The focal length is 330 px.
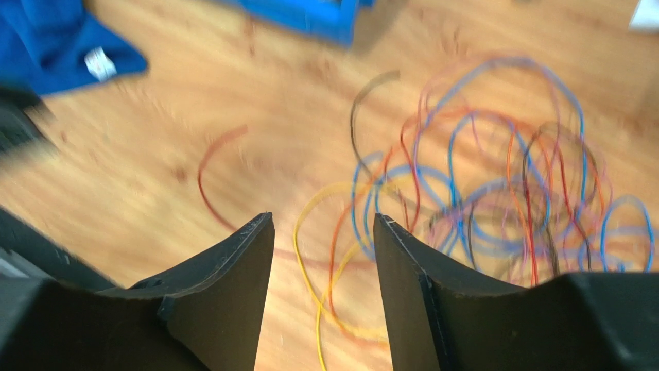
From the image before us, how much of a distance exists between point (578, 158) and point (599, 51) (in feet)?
0.357

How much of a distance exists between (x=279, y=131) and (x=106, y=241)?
0.196 metres

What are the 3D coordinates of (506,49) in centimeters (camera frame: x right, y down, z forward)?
(17.6, -13.1, 32.0)

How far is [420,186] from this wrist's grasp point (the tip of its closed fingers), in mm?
177

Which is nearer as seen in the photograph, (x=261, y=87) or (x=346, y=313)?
(x=346, y=313)

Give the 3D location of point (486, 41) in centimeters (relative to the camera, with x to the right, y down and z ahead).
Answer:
(15.7, -13.9, 32.2)

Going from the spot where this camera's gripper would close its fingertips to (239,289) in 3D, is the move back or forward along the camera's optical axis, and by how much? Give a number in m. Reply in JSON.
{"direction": "back", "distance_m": 0.056}

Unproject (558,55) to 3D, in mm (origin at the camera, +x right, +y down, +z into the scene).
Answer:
(224, -124, 316)

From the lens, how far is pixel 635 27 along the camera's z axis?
1.030 ft

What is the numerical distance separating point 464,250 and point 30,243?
16.22 inches

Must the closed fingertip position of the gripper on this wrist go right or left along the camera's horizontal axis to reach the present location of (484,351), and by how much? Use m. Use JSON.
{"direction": "right", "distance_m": 0.027}

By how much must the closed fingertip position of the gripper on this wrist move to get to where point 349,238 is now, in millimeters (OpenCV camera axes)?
(22, 32, 150)

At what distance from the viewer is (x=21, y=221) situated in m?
0.325

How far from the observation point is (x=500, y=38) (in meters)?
0.322

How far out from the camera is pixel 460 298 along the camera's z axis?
0.055m

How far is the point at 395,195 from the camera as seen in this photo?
302mm

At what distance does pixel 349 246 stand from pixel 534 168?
0.598 ft

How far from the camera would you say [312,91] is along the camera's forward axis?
0.325 m

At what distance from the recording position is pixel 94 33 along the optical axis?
1.076 feet

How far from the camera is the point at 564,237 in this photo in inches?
11.28

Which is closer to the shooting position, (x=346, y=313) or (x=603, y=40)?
(x=346, y=313)

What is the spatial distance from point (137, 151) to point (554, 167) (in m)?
0.394

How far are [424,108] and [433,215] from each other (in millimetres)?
101

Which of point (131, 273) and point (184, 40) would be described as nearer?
point (131, 273)

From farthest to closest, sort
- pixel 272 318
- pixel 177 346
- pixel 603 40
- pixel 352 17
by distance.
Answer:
pixel 603 40 > pixel 272 318 > pixel 352 17 > pixel 177 346

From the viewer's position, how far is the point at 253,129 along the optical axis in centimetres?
32.2

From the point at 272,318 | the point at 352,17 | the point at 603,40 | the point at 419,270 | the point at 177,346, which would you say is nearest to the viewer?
the point at 177,346
